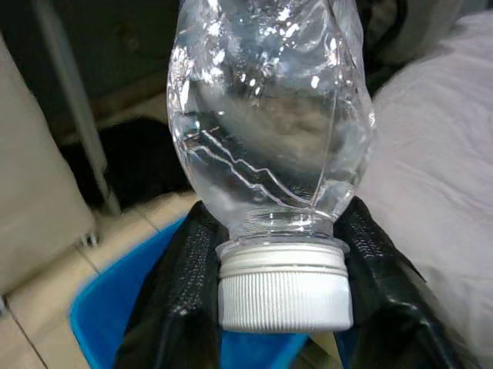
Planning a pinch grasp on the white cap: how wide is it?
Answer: 17 millimeters.
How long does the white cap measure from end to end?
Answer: 26 millimeters.
